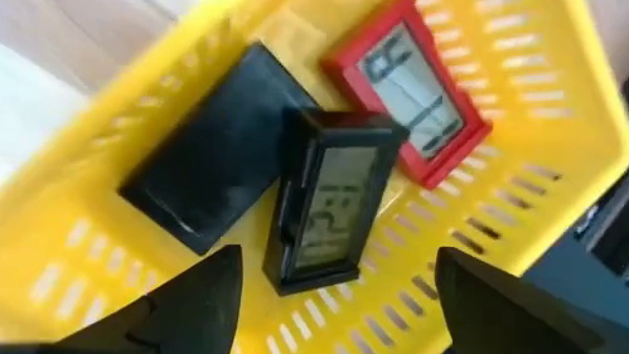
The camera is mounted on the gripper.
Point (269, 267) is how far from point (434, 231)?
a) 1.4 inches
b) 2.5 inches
b
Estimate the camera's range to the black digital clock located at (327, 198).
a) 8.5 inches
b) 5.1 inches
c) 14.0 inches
b
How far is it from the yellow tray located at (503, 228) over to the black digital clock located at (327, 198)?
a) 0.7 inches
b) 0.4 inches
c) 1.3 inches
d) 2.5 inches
d
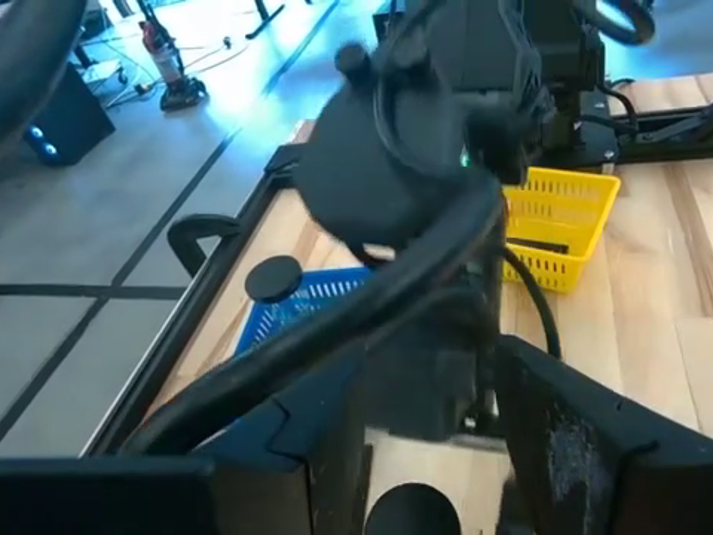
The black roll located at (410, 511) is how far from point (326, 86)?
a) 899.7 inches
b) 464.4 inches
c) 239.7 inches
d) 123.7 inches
d
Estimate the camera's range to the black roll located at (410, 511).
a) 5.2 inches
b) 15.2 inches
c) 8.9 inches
c
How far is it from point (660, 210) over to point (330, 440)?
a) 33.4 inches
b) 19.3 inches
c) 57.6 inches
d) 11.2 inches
b
